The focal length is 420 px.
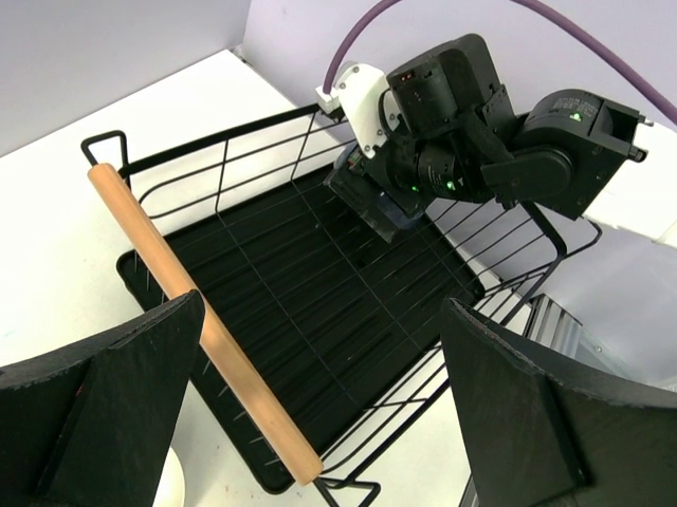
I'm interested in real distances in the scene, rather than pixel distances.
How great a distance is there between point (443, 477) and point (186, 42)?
0.709m

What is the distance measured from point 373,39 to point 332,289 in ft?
1.212

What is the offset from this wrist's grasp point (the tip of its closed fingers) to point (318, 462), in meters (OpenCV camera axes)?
(-0.005, 0.107, 0.099)

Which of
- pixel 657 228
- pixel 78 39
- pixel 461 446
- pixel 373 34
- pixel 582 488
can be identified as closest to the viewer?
pixel 582 488

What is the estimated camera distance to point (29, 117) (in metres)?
0.480

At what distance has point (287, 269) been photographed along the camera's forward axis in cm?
52.6

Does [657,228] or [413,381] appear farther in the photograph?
[413,381]

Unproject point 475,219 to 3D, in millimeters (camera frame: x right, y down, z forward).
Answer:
(230, -61, 686)

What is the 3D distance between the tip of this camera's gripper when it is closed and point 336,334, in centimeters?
37.2

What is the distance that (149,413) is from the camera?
108 millimetres

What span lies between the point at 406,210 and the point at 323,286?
16.6 centimetres

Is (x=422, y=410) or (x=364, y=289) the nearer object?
(x=422, y=410)

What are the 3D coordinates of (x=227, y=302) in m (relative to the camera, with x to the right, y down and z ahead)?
(-0.126, 0.054, 0.479)

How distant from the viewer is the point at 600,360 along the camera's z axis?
72.1 cm

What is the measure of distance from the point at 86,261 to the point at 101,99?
0.778 feet

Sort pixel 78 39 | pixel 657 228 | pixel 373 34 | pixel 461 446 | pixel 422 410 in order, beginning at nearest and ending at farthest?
pixel 657 228 < pixel 422 410 < pixel 78 39 < pixel 461 446 < pixel 373 34

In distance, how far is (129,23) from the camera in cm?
50.7

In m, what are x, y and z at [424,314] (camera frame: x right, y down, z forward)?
(0.121, 0.080, 0.573)

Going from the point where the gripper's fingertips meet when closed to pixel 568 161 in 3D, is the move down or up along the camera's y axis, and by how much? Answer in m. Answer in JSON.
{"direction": "up", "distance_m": 0.080}

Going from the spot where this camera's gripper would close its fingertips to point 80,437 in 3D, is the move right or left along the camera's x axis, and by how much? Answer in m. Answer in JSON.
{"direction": "left", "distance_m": 0.044}

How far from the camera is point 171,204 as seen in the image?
1.749 ft

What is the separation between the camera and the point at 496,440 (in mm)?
96

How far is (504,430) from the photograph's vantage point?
0.092 metres

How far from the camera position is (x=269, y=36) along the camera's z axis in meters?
0.692

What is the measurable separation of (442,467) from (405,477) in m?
0.057

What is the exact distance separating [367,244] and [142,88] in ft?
1.321

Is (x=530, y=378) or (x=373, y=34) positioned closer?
(x=530, y=378)
